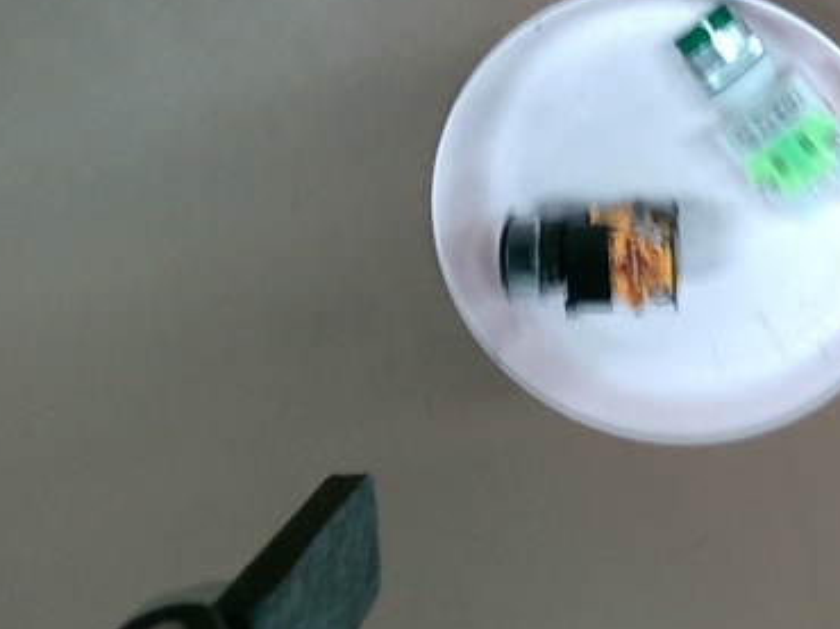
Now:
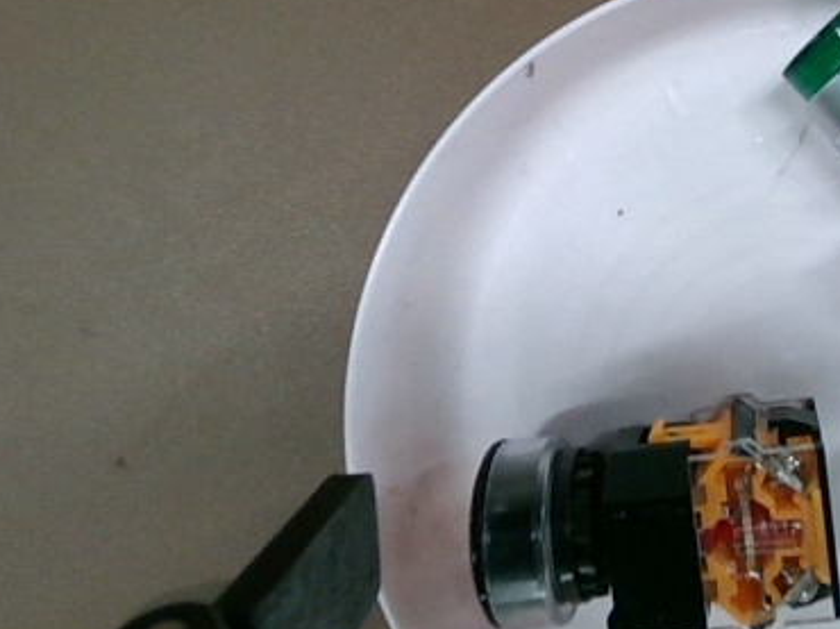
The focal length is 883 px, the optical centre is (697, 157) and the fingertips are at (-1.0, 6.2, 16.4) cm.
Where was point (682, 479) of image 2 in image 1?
[605, 243]
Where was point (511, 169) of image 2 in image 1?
[524, 73]
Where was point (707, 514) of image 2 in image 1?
[616, 259]
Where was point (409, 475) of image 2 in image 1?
[464, 226]
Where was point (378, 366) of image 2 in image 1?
[448, 171]
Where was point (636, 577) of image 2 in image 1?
[580, 284]
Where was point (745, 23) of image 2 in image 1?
[656, 6]
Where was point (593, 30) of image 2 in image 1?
[573, 9]
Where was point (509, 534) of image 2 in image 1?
[519, 258]
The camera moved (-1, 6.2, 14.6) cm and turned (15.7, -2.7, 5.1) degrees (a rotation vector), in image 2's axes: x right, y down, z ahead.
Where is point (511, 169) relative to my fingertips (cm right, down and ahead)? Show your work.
Same point in image 1: (524, 73)
Lens distortion: small
Corrected for the turn = (524, 73) rotated by (-15.7, 2.7, -5.1) degrees = (569, 330)
Disparity in y = 330 - 169 = 161 px
Pixels from centre = 330 - 157 = 173 px
Depth = (focal length * move down - pixels from centre * move ahead) / disparity = (883 * 6.2 - 173 * 14.6) / 161 = (5474.6 - 2525.8) / 161 = 2948.8 / 161 = 18.3 cm
Right of the camera = (x - centre x) * depth / focal length = (511 - 697) * 18.3 / 883 = -3.9 cm
Down from the camera = (y - centre y) * depth / focal length = (169 - 157) * 18.3 / 883 = 0.2 cm
Offset = (right, down, depth) - fingertips = (-3.9, 0.2, 18.3) - (-1.0, 6.2, 16.4) = (-2.9, -6.0, 1.9) cm
Is that point where the fingertips would close? no
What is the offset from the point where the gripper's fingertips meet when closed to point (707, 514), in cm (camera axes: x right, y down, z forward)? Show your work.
Same point in image 1: (616, 259)
Lens distortion: small, but the parallax is too slight for a reliable depth
Depth: about 16.1 cm
Right of the camera = (x - centre x) * depth / focal length = (707 - 697) * 16.1 / 883 = 0.2 cm
Down from the camera = (y - centre y) * depth / focal length = (514 - 157) * 16.1 / 883 = 6.5 cm
Offset = (right, down, depth) - fingertips = (0.2, 6.5, 16.1) - (-1.0, 6.2, 16.4) = (1.2, 0.3, -0.3) cm
Is that point where the fingertips would close? yes
